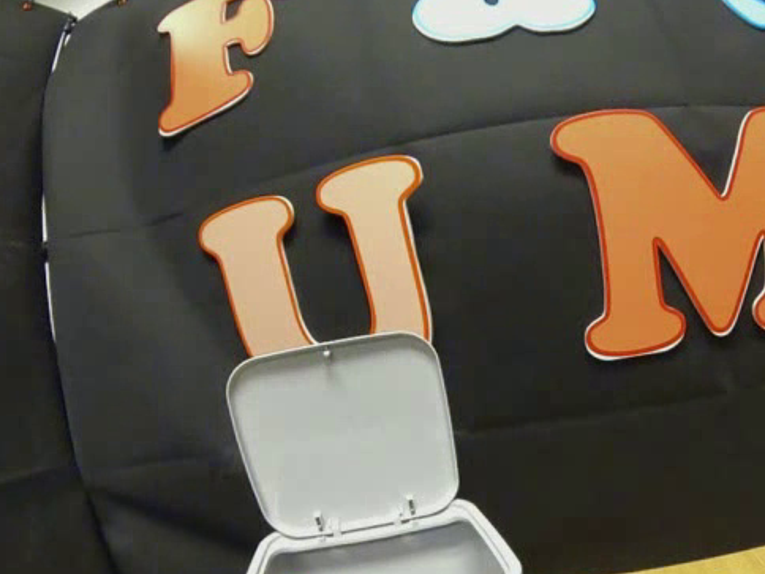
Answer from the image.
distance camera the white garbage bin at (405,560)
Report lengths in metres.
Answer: approx. 0.498 m
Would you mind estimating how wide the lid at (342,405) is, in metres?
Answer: approx. 0.207 m
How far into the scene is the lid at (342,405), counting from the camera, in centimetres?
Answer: approx. 46.7 cm
